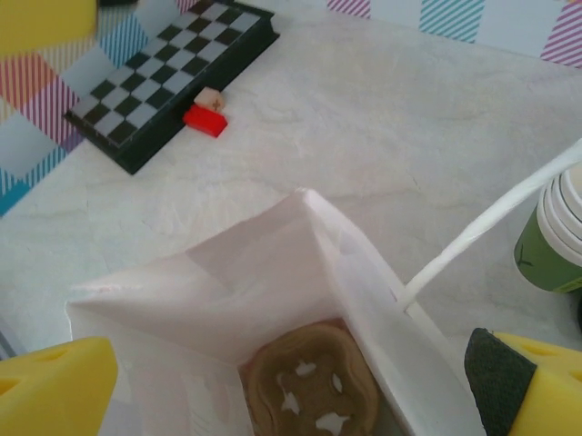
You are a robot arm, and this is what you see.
How much left-right adjustment before the fingers are lined up with the green paper cup at (550,263)?
A: 22 centimetres left B: 22 centimetres right
B: 22 centimetres right
Does the TCP fall short of the green paper cup at (550,263) after 30 centimetres along its heading?
A: Yes B: No
B: No
